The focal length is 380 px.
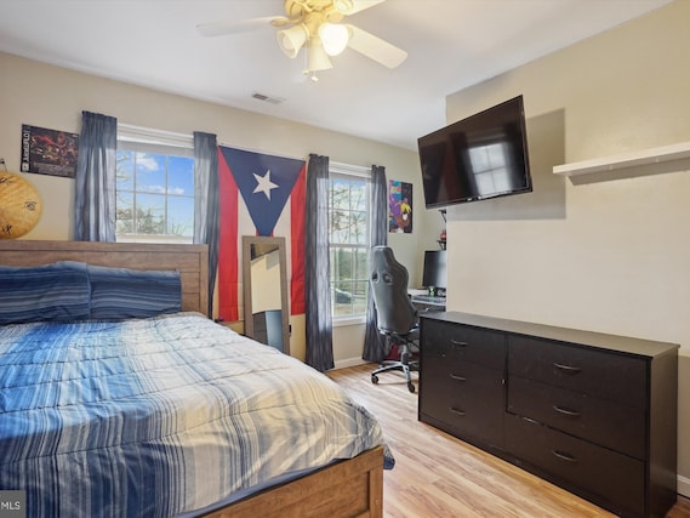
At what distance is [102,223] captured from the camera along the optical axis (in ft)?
8.79

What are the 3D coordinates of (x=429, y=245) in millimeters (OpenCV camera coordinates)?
(1054, -168, 4813)

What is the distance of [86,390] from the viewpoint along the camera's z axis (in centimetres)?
115

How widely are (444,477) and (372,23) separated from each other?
2.56 metres

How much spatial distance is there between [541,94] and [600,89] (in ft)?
1.18

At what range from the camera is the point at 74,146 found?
263 cm

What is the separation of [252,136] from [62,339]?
2313 millimetres

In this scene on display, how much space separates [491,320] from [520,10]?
1837 mm

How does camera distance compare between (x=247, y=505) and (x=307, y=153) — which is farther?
(x=307, y=153)

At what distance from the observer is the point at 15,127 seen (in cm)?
244

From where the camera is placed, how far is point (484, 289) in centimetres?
293

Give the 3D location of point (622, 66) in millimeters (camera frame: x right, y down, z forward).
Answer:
(1590, -1107, 2254)

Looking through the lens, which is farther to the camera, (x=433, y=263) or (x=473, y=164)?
(x=433, y=263)

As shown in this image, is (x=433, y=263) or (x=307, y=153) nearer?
(x=307, y=153)

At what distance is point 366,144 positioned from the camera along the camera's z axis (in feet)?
14.2

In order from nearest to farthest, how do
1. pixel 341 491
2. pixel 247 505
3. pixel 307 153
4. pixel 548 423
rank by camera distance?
1. pixel 247 505
2. pixel 341 491
3. pixel 548 423
4. pixel 307 153

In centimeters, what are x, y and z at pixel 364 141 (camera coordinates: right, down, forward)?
(21, -132, 430)

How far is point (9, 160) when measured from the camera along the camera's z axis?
95.3 inches

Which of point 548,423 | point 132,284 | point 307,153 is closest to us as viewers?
point 548,423

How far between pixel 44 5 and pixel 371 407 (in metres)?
3.31

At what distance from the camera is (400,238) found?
15.1 ft

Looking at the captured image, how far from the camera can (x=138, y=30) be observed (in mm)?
2211

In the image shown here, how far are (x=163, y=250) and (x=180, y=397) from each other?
6.62 feet
